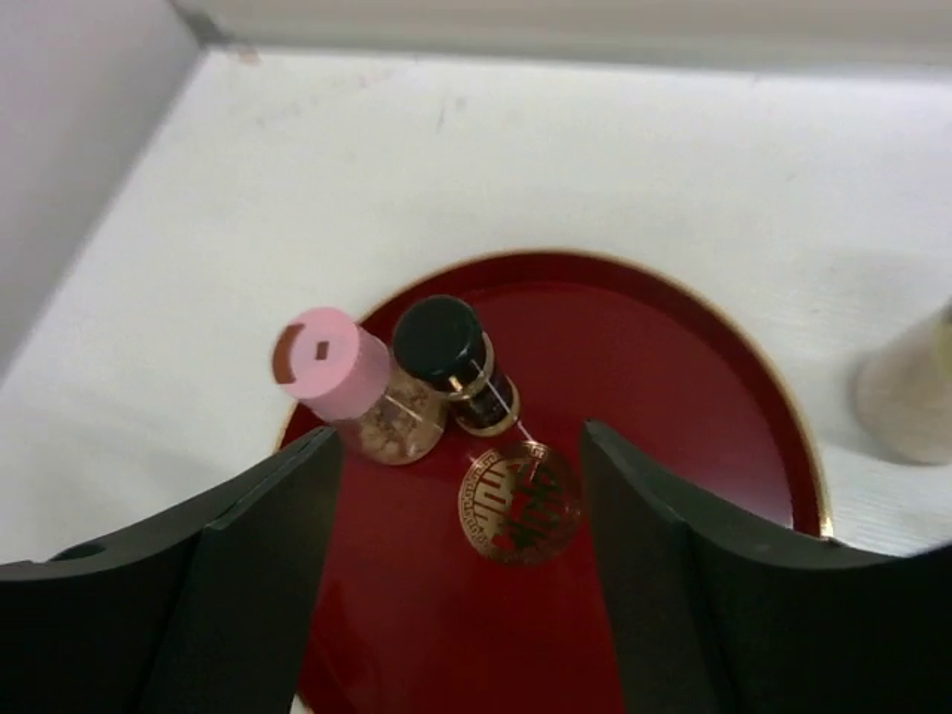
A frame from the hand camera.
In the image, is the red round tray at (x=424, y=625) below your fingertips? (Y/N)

Y.

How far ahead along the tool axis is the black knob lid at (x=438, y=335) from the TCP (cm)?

Estimated 9.5 cm.

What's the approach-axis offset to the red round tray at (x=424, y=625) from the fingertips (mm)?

The red round tray at (x=424, y=625) is 13 mm ahead.

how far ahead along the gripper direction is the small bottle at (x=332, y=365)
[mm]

Around 88 mm forward.

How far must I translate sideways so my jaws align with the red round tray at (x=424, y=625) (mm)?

Looks like 24 mm to the left.

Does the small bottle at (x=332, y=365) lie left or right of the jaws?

Left, as far as I can tell.

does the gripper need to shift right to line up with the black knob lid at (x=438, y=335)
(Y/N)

N.

